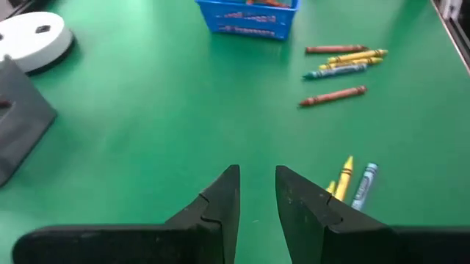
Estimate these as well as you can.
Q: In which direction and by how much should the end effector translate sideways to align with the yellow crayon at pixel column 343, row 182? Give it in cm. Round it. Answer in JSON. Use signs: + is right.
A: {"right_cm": 9}
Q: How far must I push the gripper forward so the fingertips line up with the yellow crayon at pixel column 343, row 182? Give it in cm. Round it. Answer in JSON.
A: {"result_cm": 11}
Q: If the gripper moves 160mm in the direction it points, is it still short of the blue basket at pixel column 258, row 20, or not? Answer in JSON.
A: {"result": true}
